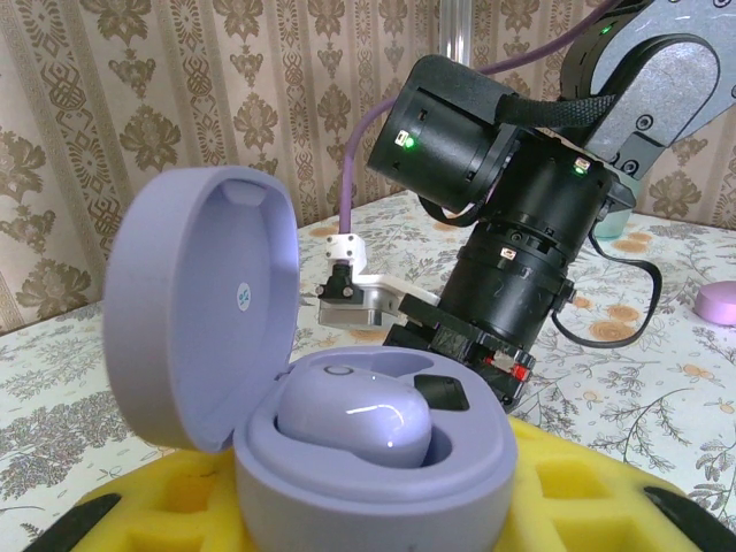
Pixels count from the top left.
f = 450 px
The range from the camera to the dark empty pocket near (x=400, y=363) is 9.1 centimetres.
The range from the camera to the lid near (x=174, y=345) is 4.7 centimetres.
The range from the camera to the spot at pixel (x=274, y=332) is 9.5 centimetres.
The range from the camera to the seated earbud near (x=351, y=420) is 5.5 centimetres.
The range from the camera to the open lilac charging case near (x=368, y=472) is 4.9 centimetres.
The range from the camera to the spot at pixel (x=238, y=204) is 7.6 centimetres.
